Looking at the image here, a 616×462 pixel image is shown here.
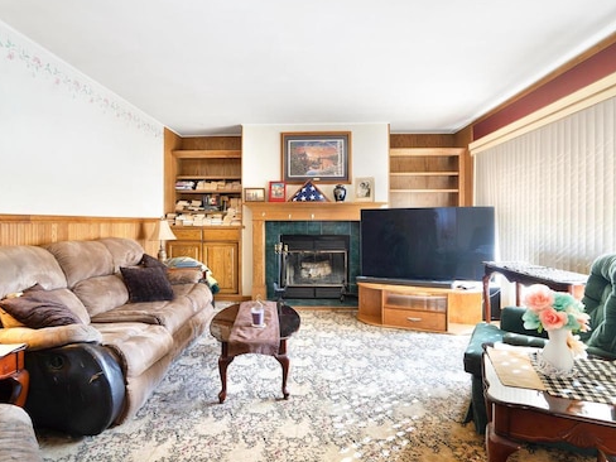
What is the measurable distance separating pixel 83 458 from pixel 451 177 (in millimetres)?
5269

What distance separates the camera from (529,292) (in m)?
1.51

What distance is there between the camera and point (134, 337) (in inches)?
82.0

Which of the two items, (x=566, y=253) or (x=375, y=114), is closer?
(x=566, y=253)

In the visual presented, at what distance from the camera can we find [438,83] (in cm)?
340

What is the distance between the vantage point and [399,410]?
84.9 inches

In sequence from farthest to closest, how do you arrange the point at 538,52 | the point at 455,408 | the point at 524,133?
the point at 524,133 → the point at 538,52 → the point at 455,408

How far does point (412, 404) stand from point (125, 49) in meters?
3.50

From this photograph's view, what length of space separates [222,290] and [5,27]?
3.74m

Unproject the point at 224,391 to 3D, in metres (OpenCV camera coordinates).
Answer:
(-0.58, 1.10, 2.17)

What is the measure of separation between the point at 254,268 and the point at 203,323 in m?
1.51

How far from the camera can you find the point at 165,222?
4382 mm

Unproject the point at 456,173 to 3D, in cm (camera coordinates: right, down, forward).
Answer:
(217, -84, 487)

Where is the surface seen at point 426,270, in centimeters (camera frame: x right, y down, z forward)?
(142, 49, 401)

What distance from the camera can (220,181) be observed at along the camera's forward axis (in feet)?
17.5

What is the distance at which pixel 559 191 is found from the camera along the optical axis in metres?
3.06

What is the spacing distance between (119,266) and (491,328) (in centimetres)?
332

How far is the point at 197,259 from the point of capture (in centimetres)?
496

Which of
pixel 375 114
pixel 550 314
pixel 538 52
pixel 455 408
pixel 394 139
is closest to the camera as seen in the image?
pixel 550 314

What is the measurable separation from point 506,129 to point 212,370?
392 centimetres

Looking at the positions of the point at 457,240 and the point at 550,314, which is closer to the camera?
the point at 550,314

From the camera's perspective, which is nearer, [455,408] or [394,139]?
[455,408]

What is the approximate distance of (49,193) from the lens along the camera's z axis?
2.76 m
